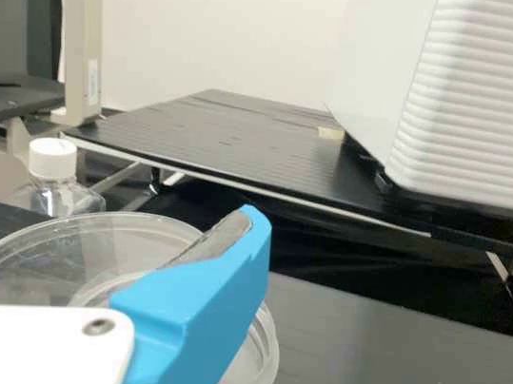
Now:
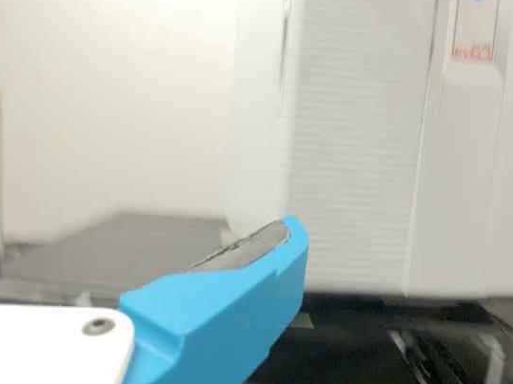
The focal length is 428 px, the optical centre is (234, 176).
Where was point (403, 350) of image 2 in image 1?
[503, 276]
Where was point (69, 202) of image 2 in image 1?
[159, 77]
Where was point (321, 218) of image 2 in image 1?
[484, 111]
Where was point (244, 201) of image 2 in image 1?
[363, 88]
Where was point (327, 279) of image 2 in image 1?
[472, 187]
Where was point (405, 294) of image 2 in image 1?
out of view
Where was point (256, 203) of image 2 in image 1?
[387, 88]
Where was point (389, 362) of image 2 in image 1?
[486, 287]
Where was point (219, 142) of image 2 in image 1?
[324, 25]
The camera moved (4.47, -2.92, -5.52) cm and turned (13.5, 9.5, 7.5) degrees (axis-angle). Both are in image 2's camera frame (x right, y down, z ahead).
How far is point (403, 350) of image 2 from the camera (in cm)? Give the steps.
Match in image 1: (503, 276)
Lens distortion: small
Corrected for the turn = (503, 276) rotated by (-13.5, -9.5, -7.5) degrees = (445, 344)
Disparity in x = 445 - 403 = 42 px
Pixels from centre = 445 - 234 = 211 px
Depth = (focal length * move right - pixels from centre * move ahead) / disparity = (428 * 4.47 - 211 * (-5.52)) / 42 = (1913.16 - (-1164.72)) / 42 = 3077.88 / 42 = 73.3 cm
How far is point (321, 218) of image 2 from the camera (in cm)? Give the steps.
Match in image 1: (484, 111)
Lens distortion: small
Corrected for the turn = (484, 111) rotated by (-13.5, -9.5, -7.5) degrees = (390, 189)
Disparity in x = 390 - 321 = 69 px
Pixels from centre = 390 - 234 = 156 px
Depth = (focal length * move right - pixels from centre * move ahead) / disparity = (428 * 4.47 - 156 * (-5.52)) / 69 = (1913.16 - (-861.12)) / 69 = 2774.28 / 69 = 40.2 cm
